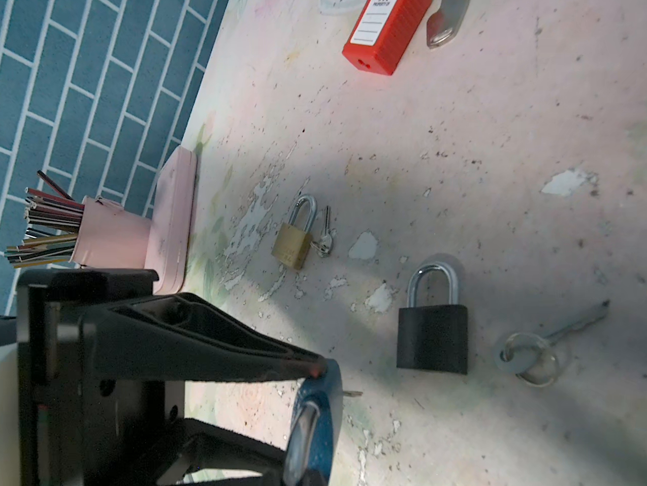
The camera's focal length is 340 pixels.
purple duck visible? No.
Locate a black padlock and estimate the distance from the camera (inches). (433, 336), 6.2 in
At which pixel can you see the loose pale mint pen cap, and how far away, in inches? Not in the image.
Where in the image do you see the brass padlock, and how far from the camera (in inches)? (293, 242), 10.2 in
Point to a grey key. (446, 20)
